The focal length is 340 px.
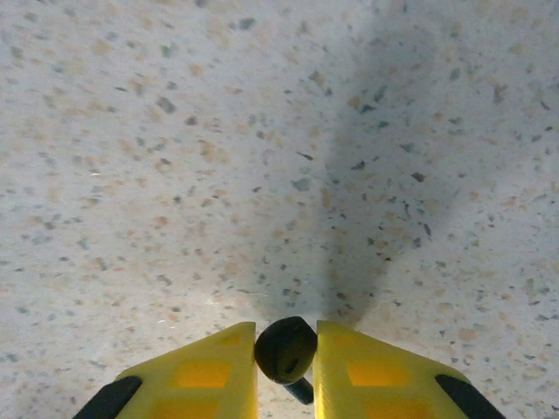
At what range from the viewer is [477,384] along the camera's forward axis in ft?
0.31

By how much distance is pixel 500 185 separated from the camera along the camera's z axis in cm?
7.7

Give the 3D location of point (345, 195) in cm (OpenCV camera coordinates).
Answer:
(1.6, -0.4, 8.5)

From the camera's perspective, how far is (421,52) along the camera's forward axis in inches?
2.82

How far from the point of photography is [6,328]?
0.424 ft

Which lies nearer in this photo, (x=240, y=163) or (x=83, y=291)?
(x=240, y=163)

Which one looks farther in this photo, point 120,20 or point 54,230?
point 54,230

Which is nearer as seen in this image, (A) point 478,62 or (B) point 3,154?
(A) point 478,62

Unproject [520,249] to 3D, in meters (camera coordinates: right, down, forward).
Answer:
(0.057, 0.009, 0.080)

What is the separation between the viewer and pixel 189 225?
9.7 cm

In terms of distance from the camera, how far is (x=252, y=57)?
79 millimetres

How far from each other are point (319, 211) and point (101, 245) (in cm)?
6.9

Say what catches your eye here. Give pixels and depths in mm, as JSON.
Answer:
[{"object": "black earbud", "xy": [286, 350], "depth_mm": 82}]

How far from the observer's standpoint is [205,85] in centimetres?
8.3

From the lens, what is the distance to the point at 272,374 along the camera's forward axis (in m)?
0.08

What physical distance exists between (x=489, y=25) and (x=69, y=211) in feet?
0.39

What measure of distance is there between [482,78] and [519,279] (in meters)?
0.05
